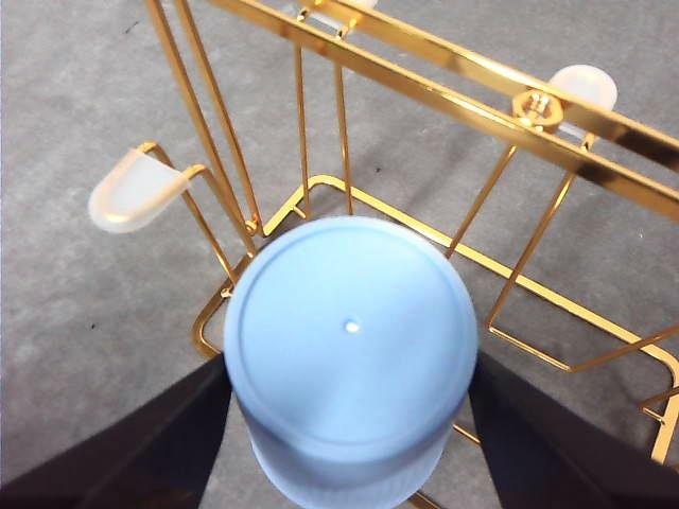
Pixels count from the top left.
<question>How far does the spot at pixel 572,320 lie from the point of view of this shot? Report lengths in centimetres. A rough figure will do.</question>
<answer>26 centimetres.</answer>
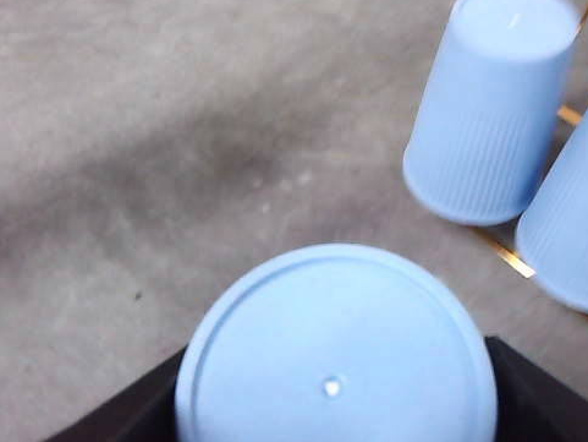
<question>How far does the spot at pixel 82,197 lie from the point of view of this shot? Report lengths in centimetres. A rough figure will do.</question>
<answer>41 centimetres.</answer>
